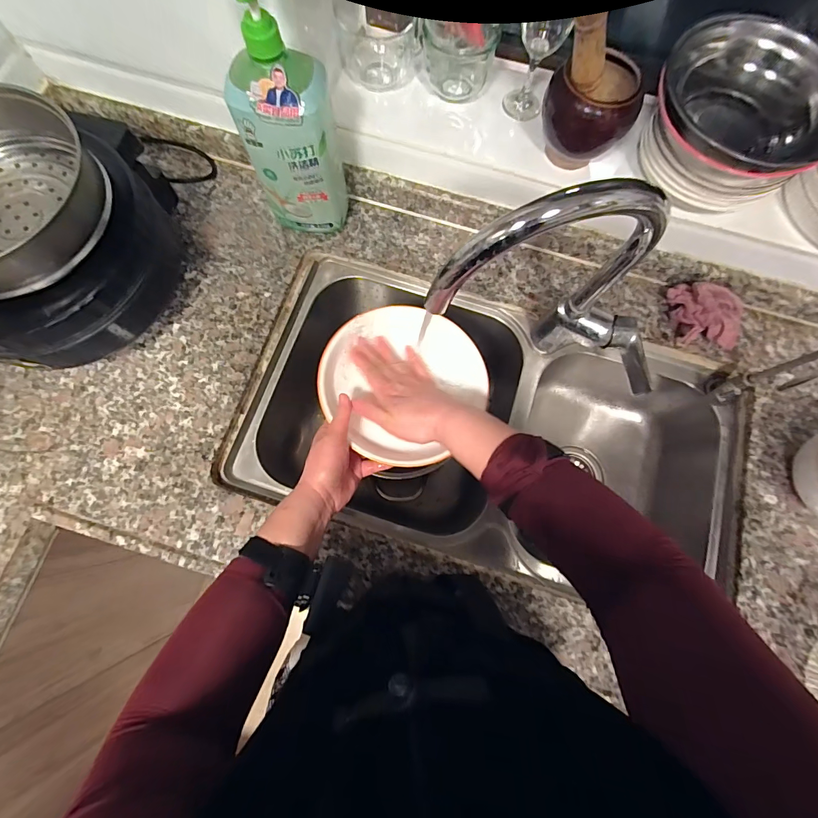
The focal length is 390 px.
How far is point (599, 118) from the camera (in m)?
0.441
